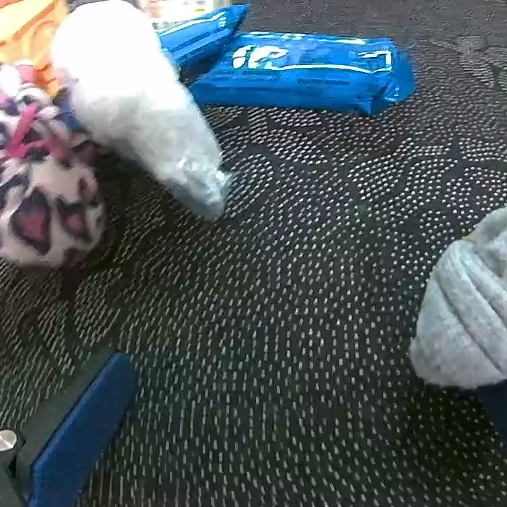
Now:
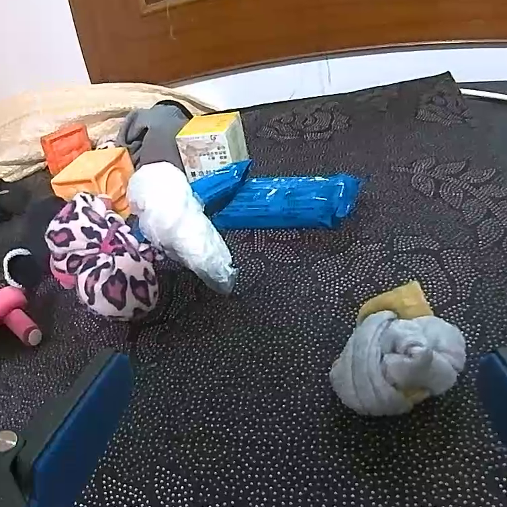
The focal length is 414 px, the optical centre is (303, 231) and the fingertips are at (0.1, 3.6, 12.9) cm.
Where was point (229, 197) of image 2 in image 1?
[213, 57]
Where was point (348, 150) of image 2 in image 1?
[367, 9]
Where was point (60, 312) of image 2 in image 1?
out of view
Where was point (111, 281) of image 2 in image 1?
[26, 209]
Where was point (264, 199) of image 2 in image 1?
[267, 63]
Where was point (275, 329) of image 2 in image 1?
[303, 285]
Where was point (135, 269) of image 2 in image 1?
[65, 183]
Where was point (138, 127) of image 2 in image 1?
out of view
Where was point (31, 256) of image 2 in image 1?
out of view
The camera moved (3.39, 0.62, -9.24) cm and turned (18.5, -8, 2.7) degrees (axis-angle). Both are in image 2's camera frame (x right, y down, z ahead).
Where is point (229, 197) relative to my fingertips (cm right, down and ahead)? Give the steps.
Same point in image 1: (213, 57)
Lens distortion: too large to triangulate
Depth ≈ 28.3 cm
Right of the camera = (x − centre x) × depth ÷ focal length = (229 − 303) × 28.3 ÷ 414 = -5.1 cm
Down from the camera = (y − centre y) × depth ÷ focal length = (197 − 231) × 28.3 ÷ 414 = -2.3 cm
From the fingertips = (right, down, depth) − fingertips = (-5.1, -2.3, 28.3) − (0.1, 3.6, 12.9) = (-5.2, -5.9, 15.4) cm
Between the fingers? no
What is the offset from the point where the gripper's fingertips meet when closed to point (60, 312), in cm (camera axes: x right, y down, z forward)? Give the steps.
Same point in image 1: out of view, so can't triangulate
Depth ≈ 24.2 cm
Right of the camera ≈ -16.5 cm
Down from the camera ≈ 5.5 cm
From the fingertips = (right, down, depth) − fingertips = (-16.5, 5.5, 24.2) − (0.1, 3.6, 12.9) = (-16.6, 1.9, 11.3) cm
Between the fingers? no
